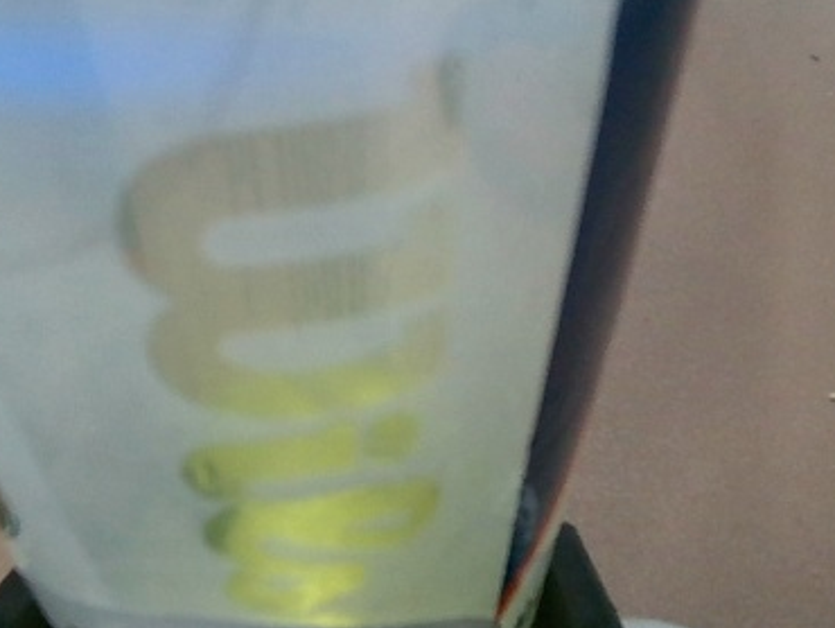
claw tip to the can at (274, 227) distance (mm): 117
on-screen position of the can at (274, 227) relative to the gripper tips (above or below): above
